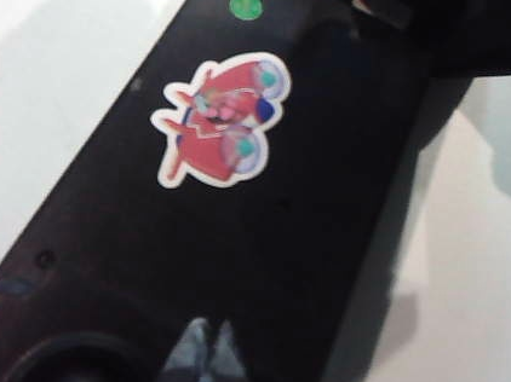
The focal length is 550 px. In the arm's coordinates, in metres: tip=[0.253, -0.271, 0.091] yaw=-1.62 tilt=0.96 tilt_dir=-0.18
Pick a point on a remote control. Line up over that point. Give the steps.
Remote control: pixel (267, 235)
Going straight down, the gripper lands at: (185, 363)
Error right in the image ~ 0.017 m
Error up in the image ~ 0.030 m
Image right, in the arm's axes = (cos(yaw), sin(yaw)) = (cos(-1.62), sin(-1.62)) = (-0.049, -0.999)
Image up, in the arm's axes = (-sin(yaw), cos(yaw)) = (0.999, -0.049)
Move = error right * image right + error up * image up = 0.017 * (-0.049, -0.999) + 0.030 * (0.999, -0.049) = (0.029, -0.018) m
Goal = tip + move = (0.253, -0.271) + (0.029, -0.018) = (0.282, -0.289) m
Distance to move = sqrt(0.029**2 + (-0.018)**2) = 0.034 m
Lined up before the move (within 0.02 m)? 0.034 >= 0.02, so no
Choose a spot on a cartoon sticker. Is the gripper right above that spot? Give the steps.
Cartoon sticker: pixel (220, 117)
Going straight down, the gripper lands at: (185, 363)
Error right in the image ~ 0.003 m
Error up in the image ~ 0.062 m
Image right, in the arm's axes = (cos(yaw), sin(yaw)) = (cos(-1.62), sin(-1.62)) = (-0.049, -0.999)
Image up, in the arm's axes = (-sin(yaw), cos(yaw)) = (0.999, -0.049)
Move = error right * image right + error up * image up = 0.003 * (-0.049, -0.999) + 0.062 * (0.999, -0.049) = (0.062, -0.006) m
Goal = tip + move = (0.253, -0.271) + (0.062, -0.006) = (0.315, -0.277) m
Distance to move = sqrt(0.062**2 + (-0.006)**2) = 0.062 m
Lined up (within 0.02 m)? 0.062 >= 0.02, so no
